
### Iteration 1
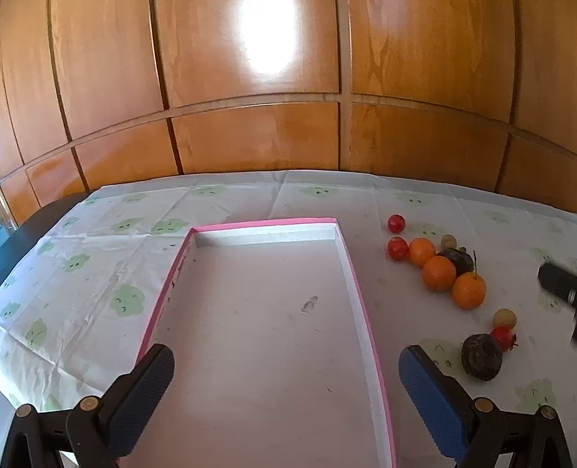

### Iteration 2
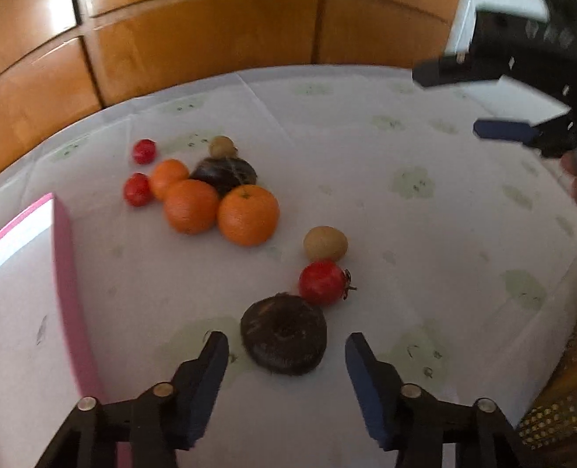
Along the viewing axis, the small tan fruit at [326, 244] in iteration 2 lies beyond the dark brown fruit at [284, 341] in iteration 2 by 4.4 centimeters.
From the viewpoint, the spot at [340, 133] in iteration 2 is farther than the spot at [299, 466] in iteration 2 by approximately 18.5 centimeters.
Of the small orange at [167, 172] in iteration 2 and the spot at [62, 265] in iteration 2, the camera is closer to the spot at [62, 265] in iteration 2.
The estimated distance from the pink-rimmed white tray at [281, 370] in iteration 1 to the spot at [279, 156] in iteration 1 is 45.6 centimeters.
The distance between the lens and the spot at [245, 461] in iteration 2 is 10.2 centimeters.
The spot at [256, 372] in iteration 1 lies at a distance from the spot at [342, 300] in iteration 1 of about 11.0 centimeters.
